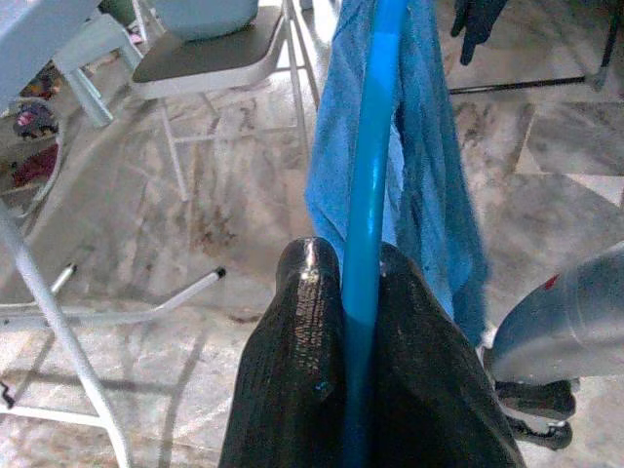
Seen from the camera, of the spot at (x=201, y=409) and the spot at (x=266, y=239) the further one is the spot at (x=266, y=239).
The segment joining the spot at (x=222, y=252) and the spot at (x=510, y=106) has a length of 37.5 in.
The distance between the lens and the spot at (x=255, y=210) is 44.7 in.
